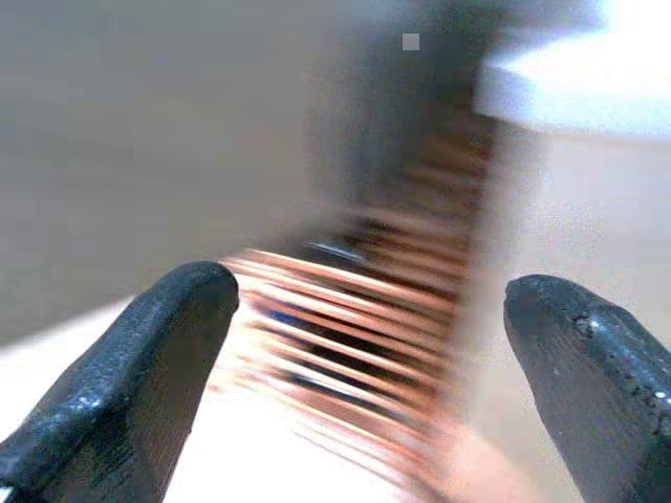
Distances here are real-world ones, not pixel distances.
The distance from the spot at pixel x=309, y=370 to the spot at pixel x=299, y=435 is 185 mm.
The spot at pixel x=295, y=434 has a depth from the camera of 898 mm.
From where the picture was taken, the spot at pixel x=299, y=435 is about 896 mm away.
